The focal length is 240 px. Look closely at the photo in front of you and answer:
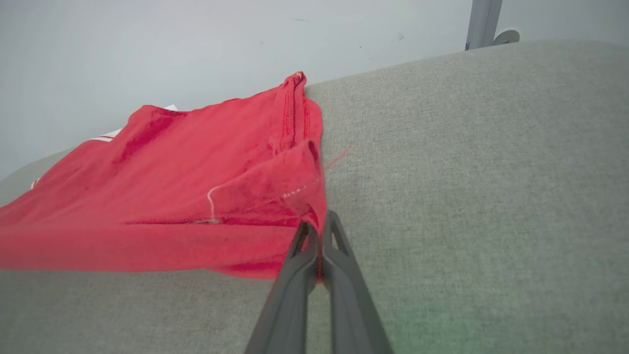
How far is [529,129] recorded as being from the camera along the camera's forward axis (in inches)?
6.73

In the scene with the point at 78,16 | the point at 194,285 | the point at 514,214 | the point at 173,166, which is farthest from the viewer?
the point at 78,16

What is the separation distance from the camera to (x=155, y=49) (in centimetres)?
40.2

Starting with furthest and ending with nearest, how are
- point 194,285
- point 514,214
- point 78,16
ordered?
point 78,16 → point 194,285 → point 514,214

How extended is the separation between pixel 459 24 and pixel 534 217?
350 millimetres

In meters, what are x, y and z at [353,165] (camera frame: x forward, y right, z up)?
(0.193, 0.032, 0.009)

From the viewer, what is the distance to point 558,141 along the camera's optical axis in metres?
0.159

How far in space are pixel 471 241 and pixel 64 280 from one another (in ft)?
1.146

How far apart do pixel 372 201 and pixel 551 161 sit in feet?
0.393

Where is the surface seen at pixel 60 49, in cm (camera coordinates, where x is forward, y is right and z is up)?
(39.9, -44.3, 22.3)

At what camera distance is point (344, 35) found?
0.377 meters

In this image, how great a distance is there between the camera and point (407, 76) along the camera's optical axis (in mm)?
244

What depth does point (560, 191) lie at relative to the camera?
141 mm

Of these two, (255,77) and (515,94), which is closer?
(515,94)

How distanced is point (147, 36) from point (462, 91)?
1.516ft

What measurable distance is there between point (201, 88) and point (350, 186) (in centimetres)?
40.9

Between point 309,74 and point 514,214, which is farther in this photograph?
point 309,74

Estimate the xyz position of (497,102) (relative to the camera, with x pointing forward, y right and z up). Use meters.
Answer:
(0.194, 0.151, 0.061)

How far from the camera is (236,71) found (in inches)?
16.94

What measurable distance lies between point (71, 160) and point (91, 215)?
5.78 inches

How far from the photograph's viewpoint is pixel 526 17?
0.383m

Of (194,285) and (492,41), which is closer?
(194,285)

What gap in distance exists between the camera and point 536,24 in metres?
0.389
